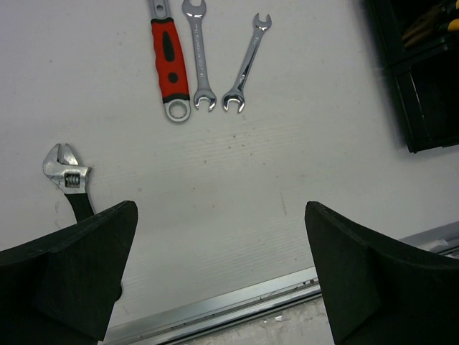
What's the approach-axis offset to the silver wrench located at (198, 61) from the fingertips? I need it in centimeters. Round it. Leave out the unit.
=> 26
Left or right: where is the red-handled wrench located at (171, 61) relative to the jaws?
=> left
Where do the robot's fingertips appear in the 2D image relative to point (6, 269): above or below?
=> above
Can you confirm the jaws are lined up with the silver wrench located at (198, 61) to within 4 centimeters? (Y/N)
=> N
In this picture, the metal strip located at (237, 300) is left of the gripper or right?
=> right
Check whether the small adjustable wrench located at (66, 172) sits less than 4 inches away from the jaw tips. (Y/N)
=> N
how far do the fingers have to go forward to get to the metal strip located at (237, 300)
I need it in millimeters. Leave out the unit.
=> 16
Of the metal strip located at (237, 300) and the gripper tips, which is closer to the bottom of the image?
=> the metal strip located at (237, 300)
